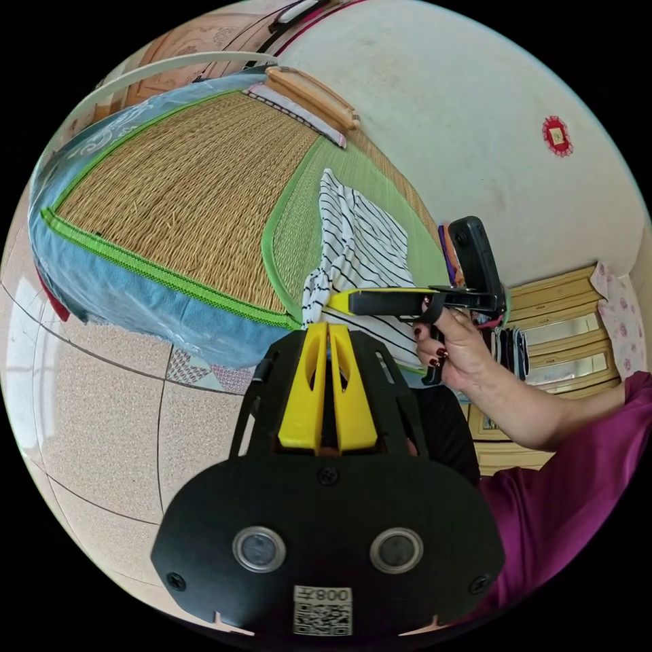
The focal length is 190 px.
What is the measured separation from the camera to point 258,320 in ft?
0.908

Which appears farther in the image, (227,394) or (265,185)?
(227,394)

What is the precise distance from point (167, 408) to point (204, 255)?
0.925 metres

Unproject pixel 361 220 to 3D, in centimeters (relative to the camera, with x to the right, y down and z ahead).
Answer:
(10.2, -33.4, 51.1)

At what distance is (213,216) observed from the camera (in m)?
0.250

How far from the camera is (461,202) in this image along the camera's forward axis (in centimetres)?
122.9

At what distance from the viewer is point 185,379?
79.7cm

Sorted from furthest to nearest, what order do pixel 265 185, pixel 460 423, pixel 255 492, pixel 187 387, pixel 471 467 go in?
pixel 187 387 > pixel 460 423 > pixel 471 467 > pixel 265 185 > pixel 255 492

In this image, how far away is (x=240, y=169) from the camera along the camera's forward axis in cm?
29.4

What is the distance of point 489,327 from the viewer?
1761 mm

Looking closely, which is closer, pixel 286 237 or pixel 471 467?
pixel 286 237

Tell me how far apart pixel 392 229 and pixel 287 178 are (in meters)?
0.430

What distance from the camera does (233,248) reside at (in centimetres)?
27.1

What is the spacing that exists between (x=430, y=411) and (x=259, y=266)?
2.904 ft

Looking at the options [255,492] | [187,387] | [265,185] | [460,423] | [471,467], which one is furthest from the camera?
[187,387]

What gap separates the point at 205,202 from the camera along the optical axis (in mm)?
240

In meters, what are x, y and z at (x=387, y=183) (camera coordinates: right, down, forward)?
(0.337, -0.834, 0.852)

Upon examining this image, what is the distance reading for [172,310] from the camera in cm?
22.5

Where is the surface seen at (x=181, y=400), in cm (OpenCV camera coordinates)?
(-74.7, 35.1, 76.3)

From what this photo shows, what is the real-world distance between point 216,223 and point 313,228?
21.7 centimetres

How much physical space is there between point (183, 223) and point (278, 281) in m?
0.187

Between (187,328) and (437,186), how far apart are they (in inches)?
75.11

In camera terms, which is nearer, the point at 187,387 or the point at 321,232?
the point at 321,232
